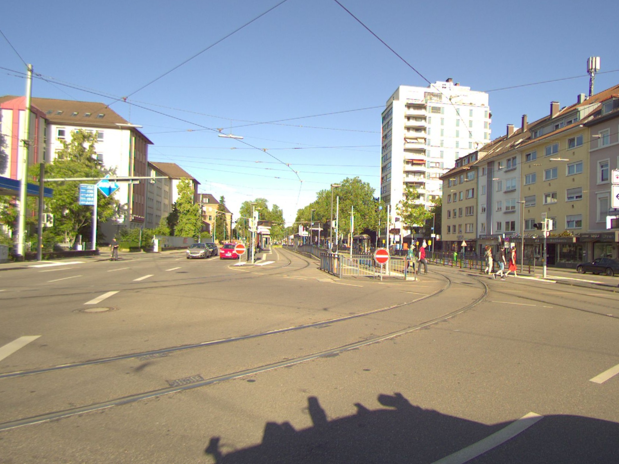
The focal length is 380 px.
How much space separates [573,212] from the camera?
40.0 m

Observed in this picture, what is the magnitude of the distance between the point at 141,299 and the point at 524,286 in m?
13.1

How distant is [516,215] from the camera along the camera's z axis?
49202 mm

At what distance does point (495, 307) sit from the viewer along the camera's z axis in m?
8.89

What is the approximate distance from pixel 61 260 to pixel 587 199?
46.7m

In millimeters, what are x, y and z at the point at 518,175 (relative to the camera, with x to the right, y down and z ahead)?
(27253, -7115, 49084)

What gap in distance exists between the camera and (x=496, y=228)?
53758 millimetres

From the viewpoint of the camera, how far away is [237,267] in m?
19.5

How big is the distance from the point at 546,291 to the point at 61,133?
64385 mm

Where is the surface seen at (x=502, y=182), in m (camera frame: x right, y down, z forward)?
(26.94, -6.62, 52.47)

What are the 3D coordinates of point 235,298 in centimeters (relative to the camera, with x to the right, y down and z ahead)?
(-176, 154, 926)

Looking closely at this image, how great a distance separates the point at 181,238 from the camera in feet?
240

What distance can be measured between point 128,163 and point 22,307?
56563 millimetres

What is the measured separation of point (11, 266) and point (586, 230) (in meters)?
45.1

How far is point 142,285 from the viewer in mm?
11708

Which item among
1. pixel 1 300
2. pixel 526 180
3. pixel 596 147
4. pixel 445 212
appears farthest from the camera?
pixel 445 212

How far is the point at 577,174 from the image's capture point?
130ft

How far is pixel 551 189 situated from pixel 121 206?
5736cm

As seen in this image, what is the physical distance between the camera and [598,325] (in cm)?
708

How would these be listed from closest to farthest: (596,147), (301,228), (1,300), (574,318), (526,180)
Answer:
(574,318), (1,300), (596,147), (526,180), (301,228)

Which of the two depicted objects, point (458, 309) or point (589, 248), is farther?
point (589, 248)

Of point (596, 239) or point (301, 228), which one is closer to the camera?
point (596, 239)

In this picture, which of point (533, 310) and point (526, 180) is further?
point (526, 180)
